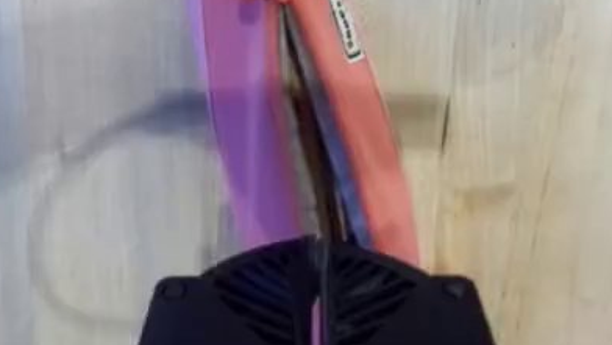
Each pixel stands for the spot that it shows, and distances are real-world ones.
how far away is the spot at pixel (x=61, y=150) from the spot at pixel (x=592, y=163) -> 30.4 cm
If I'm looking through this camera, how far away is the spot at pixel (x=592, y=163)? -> 34.0 cm
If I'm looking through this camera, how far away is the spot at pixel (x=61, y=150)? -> 30.9 cm
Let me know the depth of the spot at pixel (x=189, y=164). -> 31.7 cm
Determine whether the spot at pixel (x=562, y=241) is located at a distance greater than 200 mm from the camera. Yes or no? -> yes
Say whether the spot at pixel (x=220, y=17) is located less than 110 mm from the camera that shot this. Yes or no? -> no
